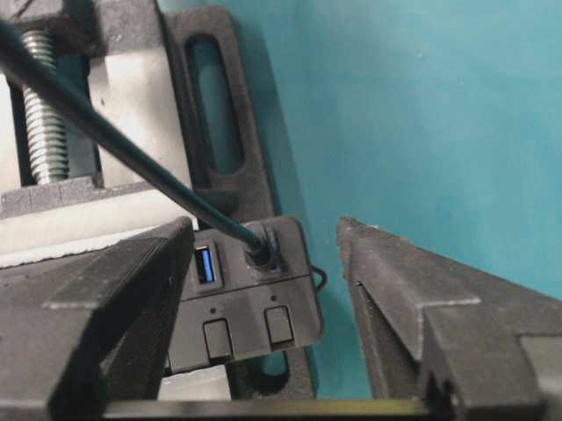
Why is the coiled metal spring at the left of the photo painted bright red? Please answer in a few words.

It is not red; it is metallic grey.

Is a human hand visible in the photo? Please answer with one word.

No

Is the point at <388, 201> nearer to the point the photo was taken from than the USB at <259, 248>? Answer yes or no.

No.

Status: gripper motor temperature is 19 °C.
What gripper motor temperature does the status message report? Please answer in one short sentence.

The reported gripper motor temperature is 19 °C.

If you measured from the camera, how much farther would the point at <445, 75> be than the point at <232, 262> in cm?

Approx. 7.5 cm.

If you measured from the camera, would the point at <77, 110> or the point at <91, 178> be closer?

The point at <77, 110>.

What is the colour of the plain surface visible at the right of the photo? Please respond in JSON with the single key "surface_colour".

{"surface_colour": "teal"}

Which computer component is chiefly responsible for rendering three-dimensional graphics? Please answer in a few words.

The graphics processing unit (GPU).

